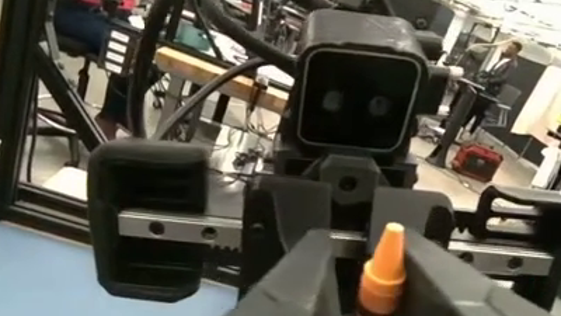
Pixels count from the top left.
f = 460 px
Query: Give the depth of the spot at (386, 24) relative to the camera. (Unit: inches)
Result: Estimated at 7.1 inches.
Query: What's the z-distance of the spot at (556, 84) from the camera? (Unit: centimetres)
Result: 462.1 centimetres, roughly.
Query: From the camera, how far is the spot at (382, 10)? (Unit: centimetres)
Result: 21.7 centimetres or so.
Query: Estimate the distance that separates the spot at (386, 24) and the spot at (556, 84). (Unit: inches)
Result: I get 209.6 inches.
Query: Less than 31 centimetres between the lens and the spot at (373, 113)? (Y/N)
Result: Y
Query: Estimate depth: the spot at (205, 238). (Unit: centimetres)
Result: I'd say 17.7 centimetres.
